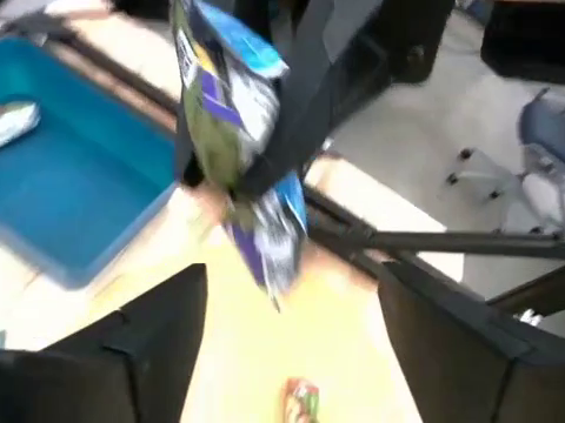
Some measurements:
Quick sanity check: point [58, 108] more than 4 feet out from the camera? Answer in JSON.
=> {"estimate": false}
What is the depth value of point [356, 188]? I need it in feet. A rough figure will do. Answer in JSON.
=> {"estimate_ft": 2}
Kindly provide the distance between point [456, 107] and point [525, 192]. I need it in feet. A rough figure will do. Answer in JSON.
=> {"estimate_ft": 3}
I'd like to know the distance between point [356, 188] and point [420, 156]. I need it in feet. A rough figure will do. Answer in JSON.
=> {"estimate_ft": 6}
